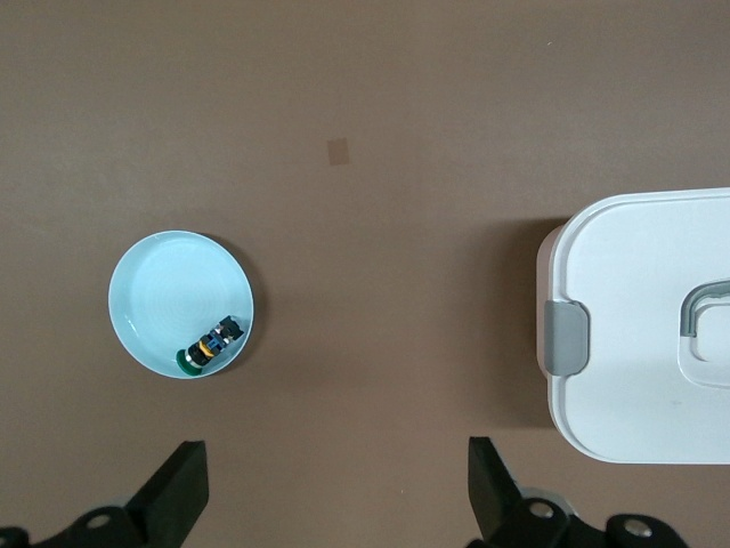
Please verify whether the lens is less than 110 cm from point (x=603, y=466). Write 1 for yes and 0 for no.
1
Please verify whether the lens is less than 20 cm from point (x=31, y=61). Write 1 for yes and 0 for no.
0
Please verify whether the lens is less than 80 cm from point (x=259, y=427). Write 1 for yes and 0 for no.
1
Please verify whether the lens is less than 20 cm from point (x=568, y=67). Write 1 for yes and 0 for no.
0
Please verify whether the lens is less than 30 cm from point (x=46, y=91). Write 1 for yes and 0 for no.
0
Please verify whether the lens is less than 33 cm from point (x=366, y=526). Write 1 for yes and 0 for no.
0
